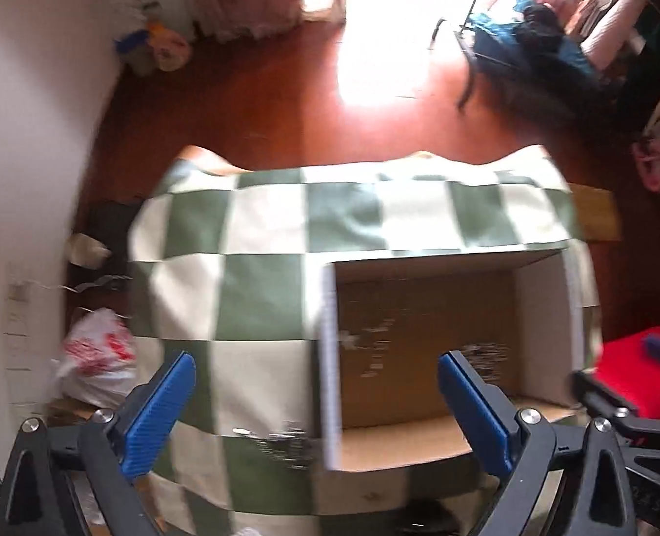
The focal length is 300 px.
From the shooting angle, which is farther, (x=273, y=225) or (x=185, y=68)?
(x=185, y=68)

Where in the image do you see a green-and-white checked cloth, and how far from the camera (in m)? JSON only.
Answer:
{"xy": [264, 295], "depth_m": 0.240}

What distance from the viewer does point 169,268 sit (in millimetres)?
258

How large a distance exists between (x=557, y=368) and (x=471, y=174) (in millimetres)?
232

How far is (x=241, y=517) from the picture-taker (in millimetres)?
188

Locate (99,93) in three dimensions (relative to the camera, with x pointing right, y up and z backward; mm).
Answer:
(-816, 627, -692)

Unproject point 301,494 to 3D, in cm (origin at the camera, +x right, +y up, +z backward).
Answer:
(-2.1, -18.8, -19.5)

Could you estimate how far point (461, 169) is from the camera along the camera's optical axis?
313 mm

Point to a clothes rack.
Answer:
(532,31)

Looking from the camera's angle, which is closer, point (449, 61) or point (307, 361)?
point (307, 361)

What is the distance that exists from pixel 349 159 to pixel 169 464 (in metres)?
0.788

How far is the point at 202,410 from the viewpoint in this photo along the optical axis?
0.700 feet

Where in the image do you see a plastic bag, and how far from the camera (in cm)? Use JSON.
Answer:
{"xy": [98, 363], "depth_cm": 49.4}

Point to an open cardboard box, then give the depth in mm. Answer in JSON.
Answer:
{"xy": [430, 348], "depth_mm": 219}

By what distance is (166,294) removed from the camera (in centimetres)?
24.5

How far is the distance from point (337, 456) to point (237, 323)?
0.132 m

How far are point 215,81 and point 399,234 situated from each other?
967 millimetres

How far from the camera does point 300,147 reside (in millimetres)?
796

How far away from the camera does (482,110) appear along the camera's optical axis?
85.6 centimetres

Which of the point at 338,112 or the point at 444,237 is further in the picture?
the point at 338,112

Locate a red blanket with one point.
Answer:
[645, 373]

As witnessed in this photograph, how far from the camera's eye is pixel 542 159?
360 millimetres
